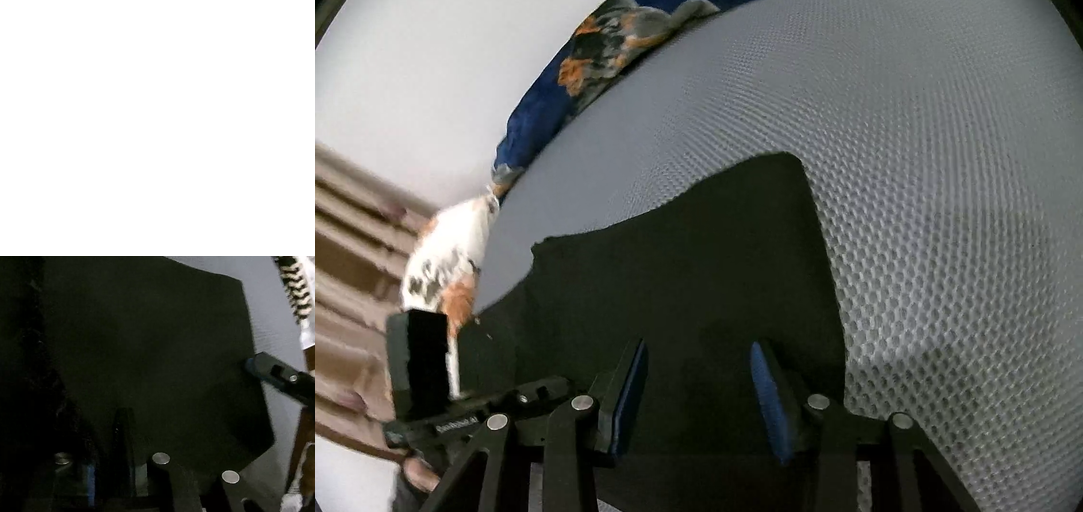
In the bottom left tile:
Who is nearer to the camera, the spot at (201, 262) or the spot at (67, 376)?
The spot at (67, 376)

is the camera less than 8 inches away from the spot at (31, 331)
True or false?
True

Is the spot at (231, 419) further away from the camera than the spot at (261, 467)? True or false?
False

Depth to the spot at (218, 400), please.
8.1 inches

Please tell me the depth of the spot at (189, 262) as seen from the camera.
9.0 inches

